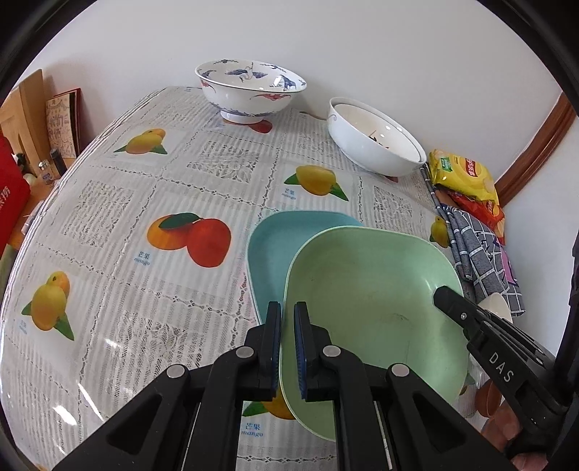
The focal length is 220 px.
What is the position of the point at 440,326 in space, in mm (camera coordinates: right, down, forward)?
(129, 62, 146)

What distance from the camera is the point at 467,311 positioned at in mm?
114

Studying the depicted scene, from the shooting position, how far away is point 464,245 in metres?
0.287

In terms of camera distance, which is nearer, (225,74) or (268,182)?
(268,182)

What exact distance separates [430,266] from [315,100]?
404mm

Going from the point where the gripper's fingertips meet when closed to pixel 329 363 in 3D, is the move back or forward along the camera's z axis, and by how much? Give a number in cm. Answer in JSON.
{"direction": "back", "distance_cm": 6.0}

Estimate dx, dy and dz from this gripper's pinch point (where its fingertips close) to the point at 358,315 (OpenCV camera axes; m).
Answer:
(0.054, 0.012, 0.024)

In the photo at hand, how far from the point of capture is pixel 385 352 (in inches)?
5.65

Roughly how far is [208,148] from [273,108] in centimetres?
11.2

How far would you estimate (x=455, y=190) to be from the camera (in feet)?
1.213

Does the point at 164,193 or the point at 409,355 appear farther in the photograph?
the point at 164,193

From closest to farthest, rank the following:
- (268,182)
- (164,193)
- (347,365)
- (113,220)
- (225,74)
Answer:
(347,365) < (113,220) < (164,193) < (268,182) < (225,74)

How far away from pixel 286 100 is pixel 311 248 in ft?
0.824

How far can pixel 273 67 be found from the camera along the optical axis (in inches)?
12.25

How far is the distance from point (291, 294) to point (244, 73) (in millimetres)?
414

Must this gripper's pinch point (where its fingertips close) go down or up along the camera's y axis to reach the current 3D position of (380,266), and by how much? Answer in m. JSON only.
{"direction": "up", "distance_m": 0.023}

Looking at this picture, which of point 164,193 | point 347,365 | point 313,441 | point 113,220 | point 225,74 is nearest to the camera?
point 347,365

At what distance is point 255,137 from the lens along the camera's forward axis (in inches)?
11.84

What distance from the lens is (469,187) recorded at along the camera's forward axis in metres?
0.337

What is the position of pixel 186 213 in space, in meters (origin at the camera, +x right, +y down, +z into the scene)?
(-0.101, -0.039, 0.207)

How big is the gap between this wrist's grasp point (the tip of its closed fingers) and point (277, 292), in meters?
0.051

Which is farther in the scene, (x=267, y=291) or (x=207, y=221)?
(x=207, y=221)

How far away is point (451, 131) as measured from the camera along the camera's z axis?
377 mm

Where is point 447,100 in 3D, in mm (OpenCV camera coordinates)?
(369, -348, 316)

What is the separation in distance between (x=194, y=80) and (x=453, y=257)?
0.620m

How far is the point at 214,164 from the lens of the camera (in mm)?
249

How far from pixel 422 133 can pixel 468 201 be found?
0.195m
